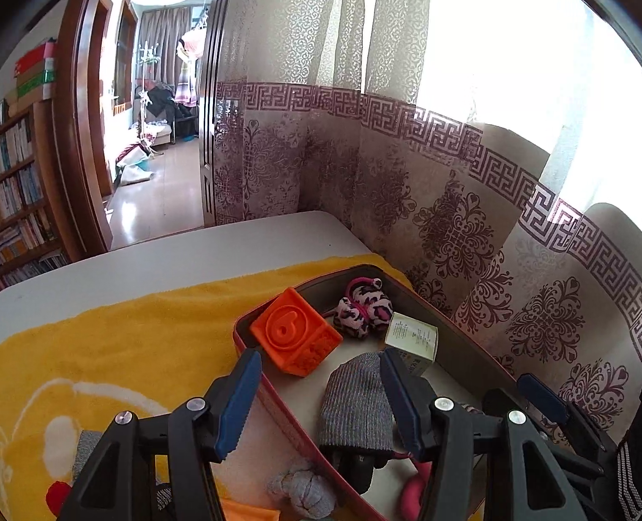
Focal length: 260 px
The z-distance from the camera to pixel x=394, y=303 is 29 cm.
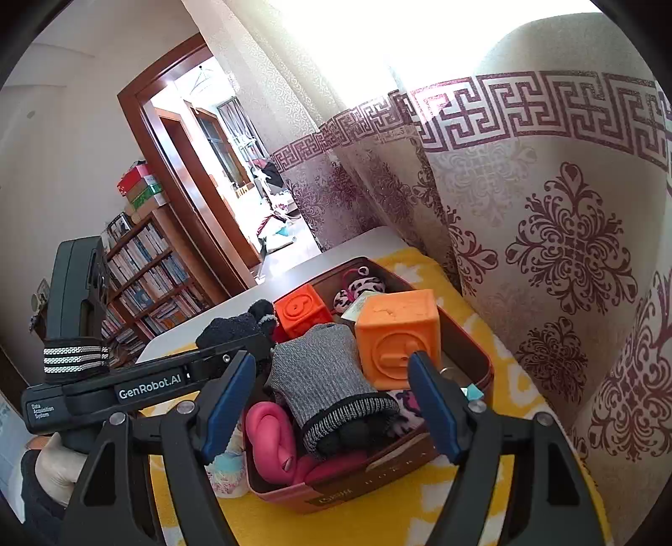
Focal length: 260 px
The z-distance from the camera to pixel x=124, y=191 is 117 cm.
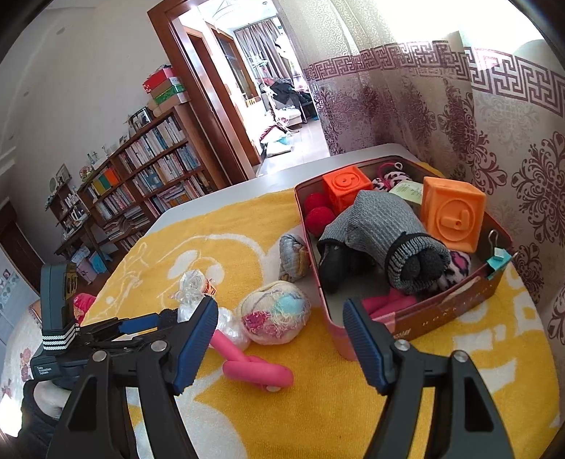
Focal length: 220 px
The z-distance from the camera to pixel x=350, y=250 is 20 cm.
